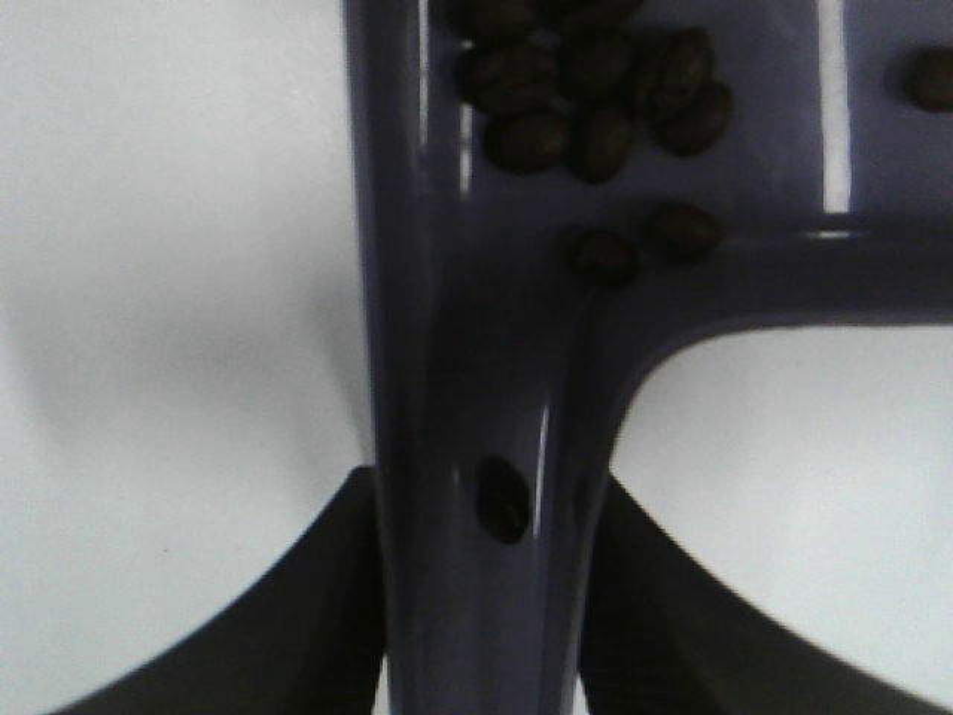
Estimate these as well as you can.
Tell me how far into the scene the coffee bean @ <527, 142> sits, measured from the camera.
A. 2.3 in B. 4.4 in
B. 4.4 in

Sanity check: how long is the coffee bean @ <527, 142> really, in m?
0.013 m

